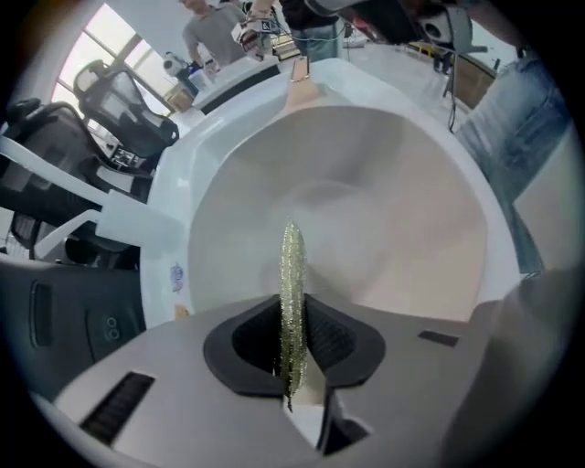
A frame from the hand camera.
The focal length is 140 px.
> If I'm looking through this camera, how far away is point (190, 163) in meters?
Its depth is about 0.224 m.
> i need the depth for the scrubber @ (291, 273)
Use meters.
Maybe 0.099 m.
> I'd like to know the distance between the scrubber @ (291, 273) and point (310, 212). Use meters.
Estimated: 0.129 m.
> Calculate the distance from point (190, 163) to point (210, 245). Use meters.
Approximately 0.185 m.
